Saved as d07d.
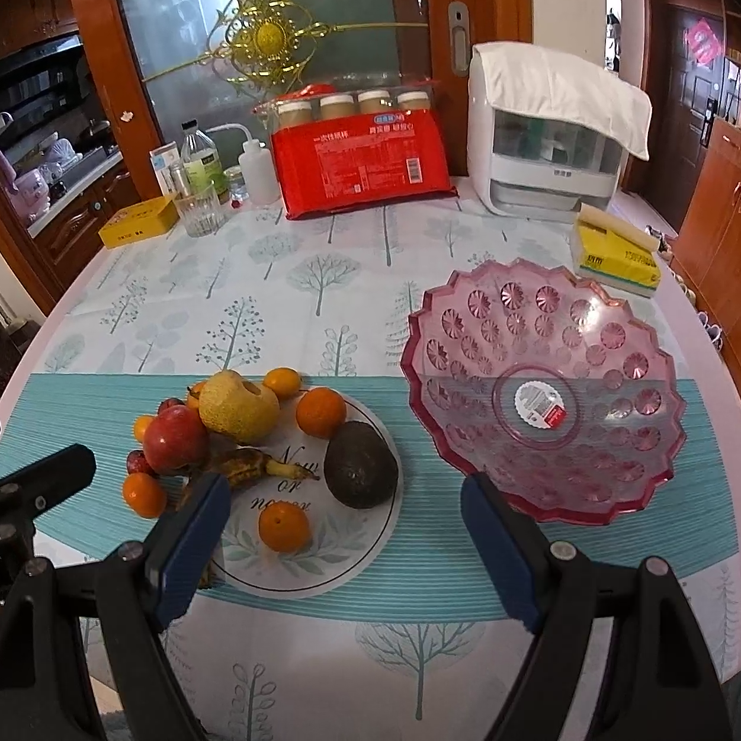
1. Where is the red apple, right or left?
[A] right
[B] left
B
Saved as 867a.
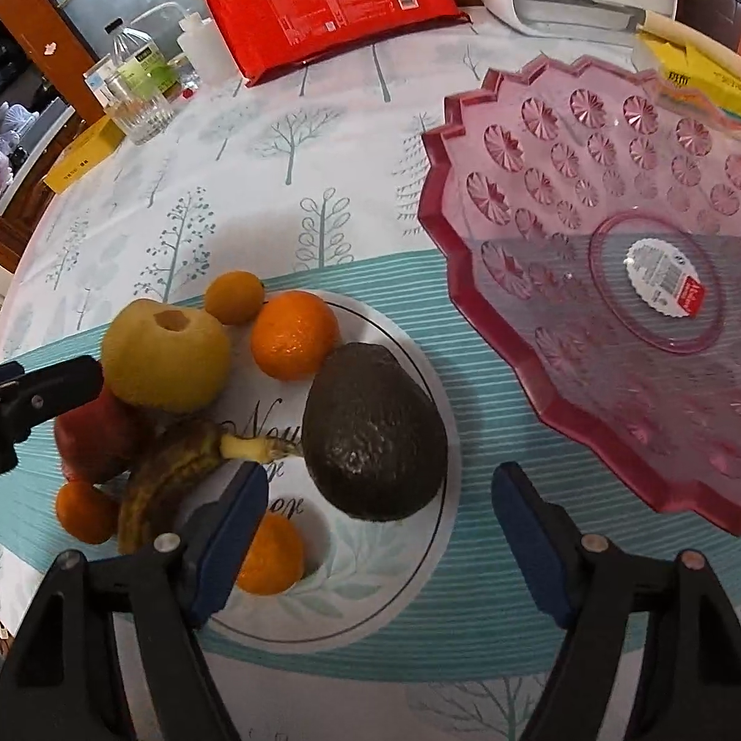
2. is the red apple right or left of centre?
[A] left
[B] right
A
